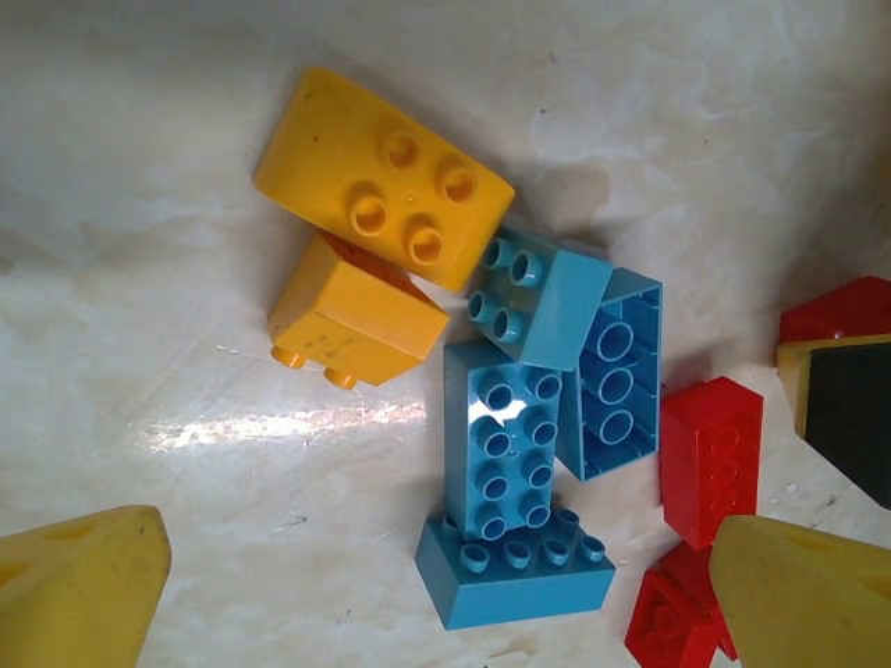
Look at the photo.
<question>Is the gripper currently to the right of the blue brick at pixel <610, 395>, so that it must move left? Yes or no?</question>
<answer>no</answer>
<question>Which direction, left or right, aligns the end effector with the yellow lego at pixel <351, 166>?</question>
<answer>left</answer>
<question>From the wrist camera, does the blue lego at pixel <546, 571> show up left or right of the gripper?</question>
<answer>right</answer>
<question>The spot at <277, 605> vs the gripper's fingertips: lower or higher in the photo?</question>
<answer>lower</answer>
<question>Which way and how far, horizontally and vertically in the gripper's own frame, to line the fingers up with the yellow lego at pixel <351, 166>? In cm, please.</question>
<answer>2.0 cm to the left and 5.3 cm up</answer>
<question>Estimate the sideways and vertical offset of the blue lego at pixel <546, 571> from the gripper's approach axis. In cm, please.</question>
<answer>3.6 cm to the right and 7.9 cm down</answer>
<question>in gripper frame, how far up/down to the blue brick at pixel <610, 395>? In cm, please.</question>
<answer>2.2 cm down</answer>
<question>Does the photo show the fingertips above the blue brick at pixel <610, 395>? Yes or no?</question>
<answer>no</answer>
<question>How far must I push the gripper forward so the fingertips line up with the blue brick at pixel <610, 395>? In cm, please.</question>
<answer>8.1 cm</answer>
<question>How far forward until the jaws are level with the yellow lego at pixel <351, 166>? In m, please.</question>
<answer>0.059 m</answer>
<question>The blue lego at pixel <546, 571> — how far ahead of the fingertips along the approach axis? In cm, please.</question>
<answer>6.2 cm</answer>
